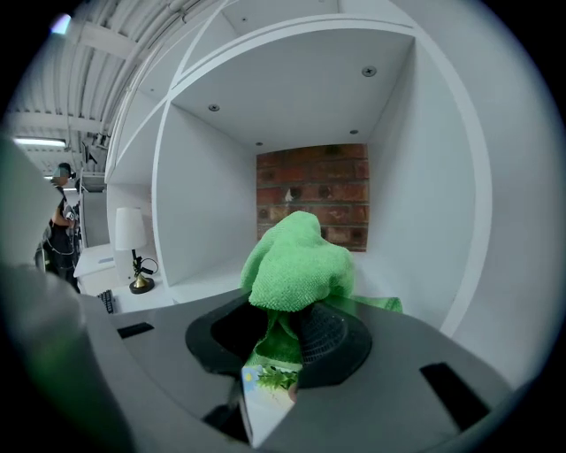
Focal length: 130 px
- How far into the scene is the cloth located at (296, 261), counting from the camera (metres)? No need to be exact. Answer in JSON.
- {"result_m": 0.08}
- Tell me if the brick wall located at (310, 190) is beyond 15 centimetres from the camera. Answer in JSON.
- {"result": true}
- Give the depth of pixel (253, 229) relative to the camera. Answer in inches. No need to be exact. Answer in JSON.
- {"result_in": 13}
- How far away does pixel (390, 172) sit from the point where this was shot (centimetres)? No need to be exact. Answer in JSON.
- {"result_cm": 14}
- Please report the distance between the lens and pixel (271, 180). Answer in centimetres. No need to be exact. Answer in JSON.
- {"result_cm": 39}
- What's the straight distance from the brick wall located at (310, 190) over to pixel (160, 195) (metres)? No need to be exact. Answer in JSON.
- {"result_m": 0.33}
